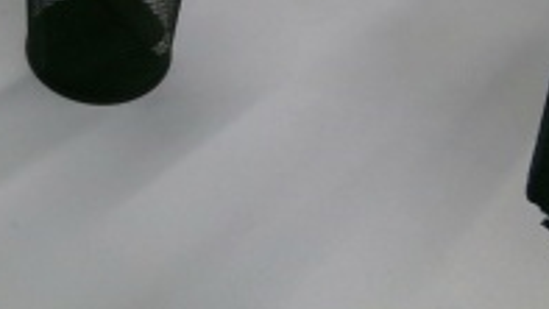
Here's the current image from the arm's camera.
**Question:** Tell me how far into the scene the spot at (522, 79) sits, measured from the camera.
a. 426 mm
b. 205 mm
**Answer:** a. 426 mm

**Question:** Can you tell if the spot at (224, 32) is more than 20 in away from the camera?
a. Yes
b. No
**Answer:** b. No

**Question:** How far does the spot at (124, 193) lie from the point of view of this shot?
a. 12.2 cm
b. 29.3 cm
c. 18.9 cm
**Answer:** b. 29.3 cm

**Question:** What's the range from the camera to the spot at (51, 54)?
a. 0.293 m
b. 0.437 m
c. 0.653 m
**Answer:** a. 0.293 m

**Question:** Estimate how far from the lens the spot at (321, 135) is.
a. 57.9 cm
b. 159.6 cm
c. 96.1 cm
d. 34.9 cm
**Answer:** d. 34.9 cm

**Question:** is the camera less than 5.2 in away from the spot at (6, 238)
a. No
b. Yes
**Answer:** a. No

